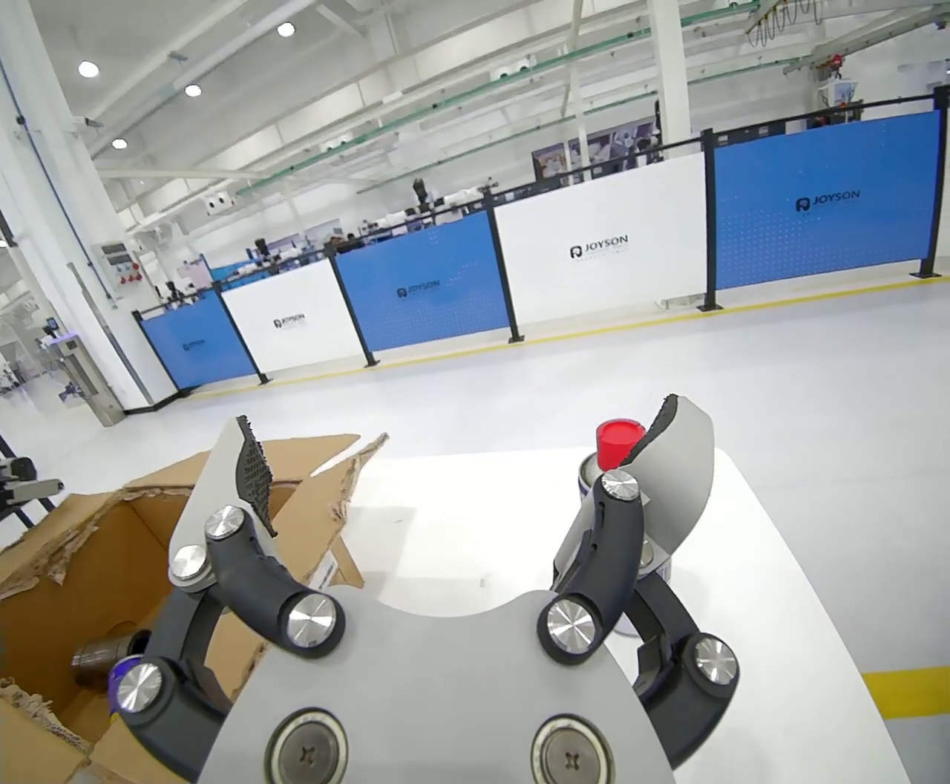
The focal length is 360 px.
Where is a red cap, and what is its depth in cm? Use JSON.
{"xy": [618, 436], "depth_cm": 24.0}
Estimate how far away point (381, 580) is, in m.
0.428
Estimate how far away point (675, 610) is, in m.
0.075
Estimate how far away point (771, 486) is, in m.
1.101
